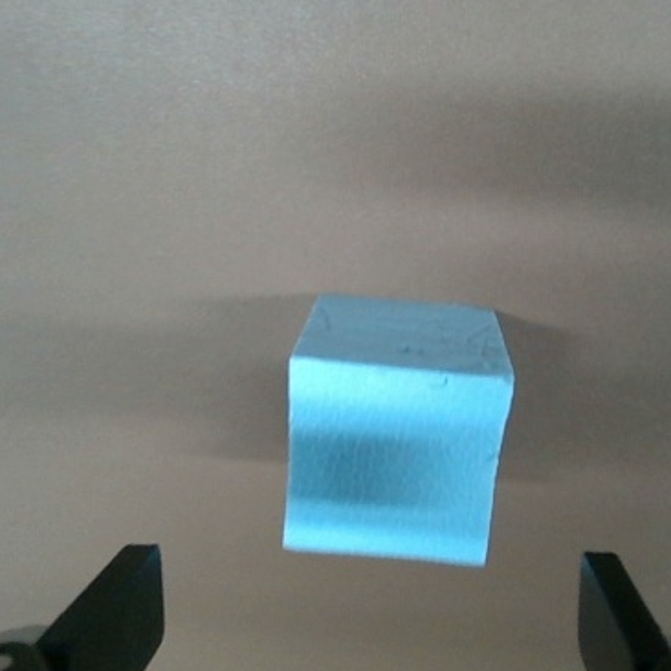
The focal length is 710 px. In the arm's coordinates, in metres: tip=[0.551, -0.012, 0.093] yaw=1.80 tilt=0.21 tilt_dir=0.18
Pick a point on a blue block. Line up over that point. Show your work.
Blue block: pixel (395, 437)
Spot straight below the gripper: (379, 523)
Offset right in the image ≈ 0.005 m
Offset up in the image ≈ 0.026 m
Image right, in the arm's axes = (cos(yaw), sin(yaw)) = (cos(1.80), sin(1.80)) = (-0.227, 0.974)
Image up, in the arm's axes = (-sin(yaw), cos(yaw)) = (-0.974, -0.227)
Move = offset right × image right + offset up × image up = 0.005 × (-0.227, 0.974) + 0.026 × (-0.974, -0.227) = (-0.026, -0.001) m
Target = tip + move = (0.551, -0.012) + (-0.026, -0.001) = (0.525, -0.013) m
Distance to move = √((-0.026)² + (-0.001)²) = 0.026 m
Lined up before the move (within 0.02 m)? 0.026 ≥ 0.02, so no
